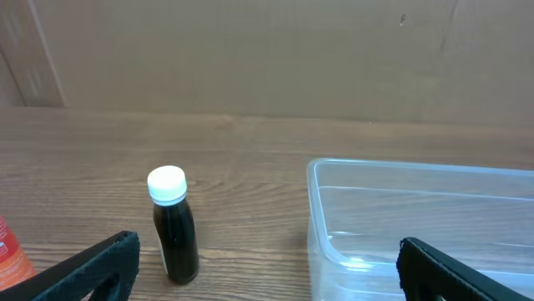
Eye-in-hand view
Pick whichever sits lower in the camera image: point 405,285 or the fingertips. Point 405,285.
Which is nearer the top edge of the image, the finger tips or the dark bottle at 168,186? The dark bottle at 168,186.
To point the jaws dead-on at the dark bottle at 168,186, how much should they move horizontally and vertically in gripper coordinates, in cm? left: 7.9 and down: 4.7
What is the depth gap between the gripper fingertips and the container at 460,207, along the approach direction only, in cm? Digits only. 15.8
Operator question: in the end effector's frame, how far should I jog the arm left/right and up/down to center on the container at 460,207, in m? right: 0.203 and down: 0.106
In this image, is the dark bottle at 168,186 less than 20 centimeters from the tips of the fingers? Yep.
